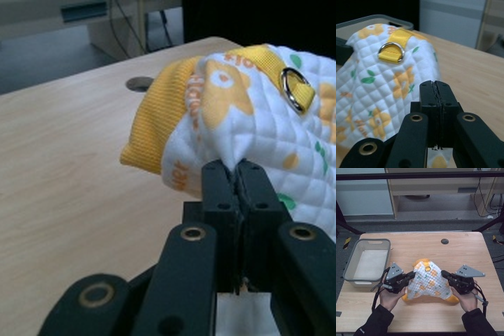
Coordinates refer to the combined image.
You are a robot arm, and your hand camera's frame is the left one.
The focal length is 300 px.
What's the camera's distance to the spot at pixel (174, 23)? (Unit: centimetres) The spot at pixel (174, 23) sits about 186.4 cm away.
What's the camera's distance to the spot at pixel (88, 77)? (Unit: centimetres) The spot at pixel (88, 77) sits about 48.6 cm away.
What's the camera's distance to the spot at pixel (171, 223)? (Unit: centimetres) The spot at pixel (171, 223) sits about 28.5 cm away.
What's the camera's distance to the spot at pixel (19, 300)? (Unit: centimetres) The spot at pixel (19, 300) sits about 23.7 cm away.
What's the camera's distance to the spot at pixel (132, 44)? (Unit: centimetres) The spot at pixel (132, 44) sits about 161.9 cm away.
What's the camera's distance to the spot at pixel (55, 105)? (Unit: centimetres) The spot at pixel (55, 105) sits about 42.8 cm away.
